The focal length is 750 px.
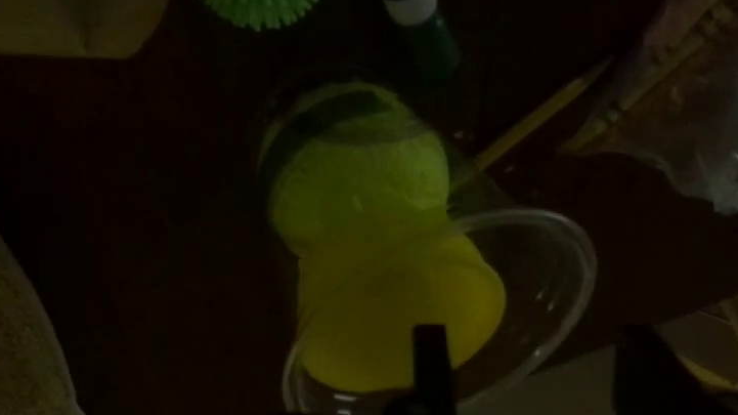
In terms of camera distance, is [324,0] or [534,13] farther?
[534,13]

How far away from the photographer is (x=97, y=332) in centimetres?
30.4

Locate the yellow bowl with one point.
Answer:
(398, 314)

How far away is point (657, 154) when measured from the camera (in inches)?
13.28

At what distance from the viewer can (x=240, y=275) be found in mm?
313

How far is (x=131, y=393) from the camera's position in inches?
13.35

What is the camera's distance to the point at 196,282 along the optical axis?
12.04 inches

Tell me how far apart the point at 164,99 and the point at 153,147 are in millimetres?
18

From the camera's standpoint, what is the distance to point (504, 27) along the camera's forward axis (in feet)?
0.92

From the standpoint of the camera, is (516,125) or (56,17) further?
(516,125)

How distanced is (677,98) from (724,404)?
0.24 m

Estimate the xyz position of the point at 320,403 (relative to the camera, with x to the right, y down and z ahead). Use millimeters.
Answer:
(-14, 57, 213)

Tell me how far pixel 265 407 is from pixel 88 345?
113mm

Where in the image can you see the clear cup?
(575, 274)

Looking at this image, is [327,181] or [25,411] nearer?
[327,181]

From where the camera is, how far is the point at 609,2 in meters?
0.29

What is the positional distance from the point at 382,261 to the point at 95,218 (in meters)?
0.12

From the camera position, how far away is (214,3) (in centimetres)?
21.1

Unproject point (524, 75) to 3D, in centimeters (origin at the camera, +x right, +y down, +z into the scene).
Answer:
(6.1, -5.2, 29.9)
